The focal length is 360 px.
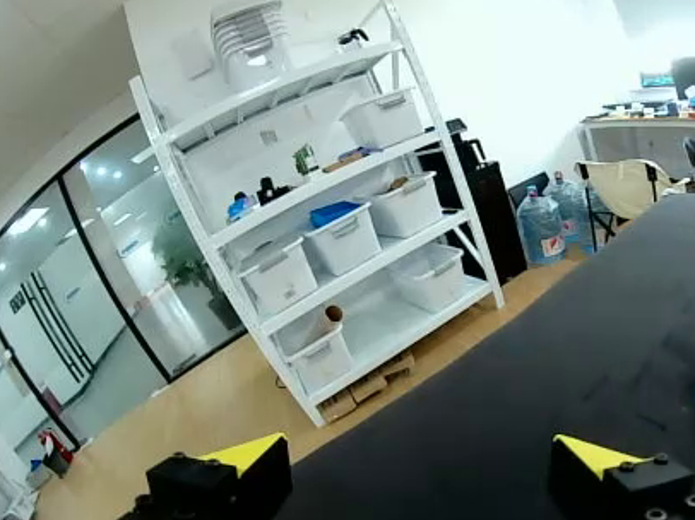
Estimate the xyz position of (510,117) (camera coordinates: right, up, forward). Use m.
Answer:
(1.030, 0.991, 2.094)

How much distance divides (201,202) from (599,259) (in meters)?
1.667

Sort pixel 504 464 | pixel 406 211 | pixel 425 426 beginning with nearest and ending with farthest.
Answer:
pixel 504 464 → pixel 425 426 → pixel 406 211

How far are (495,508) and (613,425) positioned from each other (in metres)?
0.138

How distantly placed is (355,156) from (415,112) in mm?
320

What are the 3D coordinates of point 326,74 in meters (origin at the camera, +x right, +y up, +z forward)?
(-0.131, 0.850, 1.499)

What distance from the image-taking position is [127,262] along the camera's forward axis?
2.626 meters

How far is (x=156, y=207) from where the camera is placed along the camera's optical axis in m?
2.624

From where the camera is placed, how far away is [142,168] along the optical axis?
247.1cm

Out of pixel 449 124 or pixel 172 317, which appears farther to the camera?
pixel 172 317

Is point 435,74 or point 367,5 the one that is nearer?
point 367,5

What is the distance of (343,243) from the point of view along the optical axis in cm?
147.7

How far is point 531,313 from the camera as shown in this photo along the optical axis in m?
0.459

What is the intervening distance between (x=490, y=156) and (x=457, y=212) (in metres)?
0.797

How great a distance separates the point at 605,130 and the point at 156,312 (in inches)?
156.77

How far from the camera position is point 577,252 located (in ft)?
5.951

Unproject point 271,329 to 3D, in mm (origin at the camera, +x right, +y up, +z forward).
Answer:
(-314, -271, 1422)

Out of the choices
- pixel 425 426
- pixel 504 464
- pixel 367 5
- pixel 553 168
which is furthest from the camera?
pixel 553 168

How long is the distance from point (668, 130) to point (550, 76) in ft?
3.455

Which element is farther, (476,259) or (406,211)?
(476,259)

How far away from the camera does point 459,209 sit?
162.1 centimetres

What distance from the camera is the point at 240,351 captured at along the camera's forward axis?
8.924 feet

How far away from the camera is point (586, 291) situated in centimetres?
43.9
